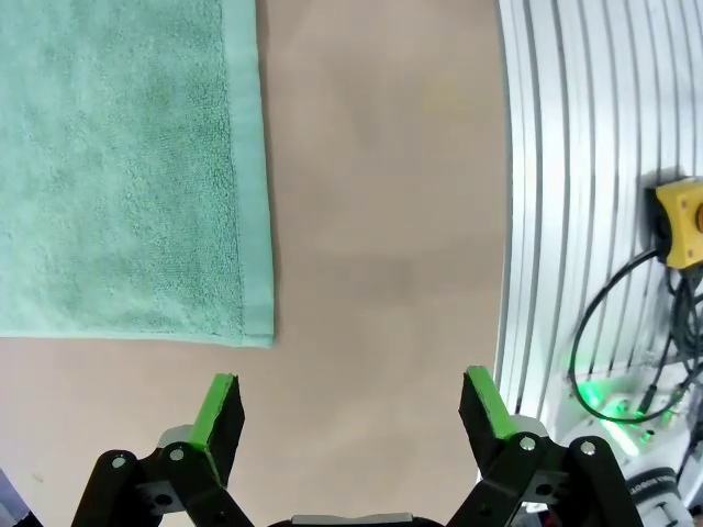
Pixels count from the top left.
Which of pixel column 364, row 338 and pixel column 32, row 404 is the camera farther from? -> pixel column 32, row 404
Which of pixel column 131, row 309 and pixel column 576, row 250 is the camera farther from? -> pixel column 576, row 250
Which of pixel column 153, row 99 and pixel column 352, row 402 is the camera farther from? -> pixel column 352, row 402
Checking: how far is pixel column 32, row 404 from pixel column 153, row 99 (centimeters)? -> 31.5 cm
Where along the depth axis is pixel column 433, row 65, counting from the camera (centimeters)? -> 18.2 cm
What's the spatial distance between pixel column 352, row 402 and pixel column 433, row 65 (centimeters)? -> 20.8 cm
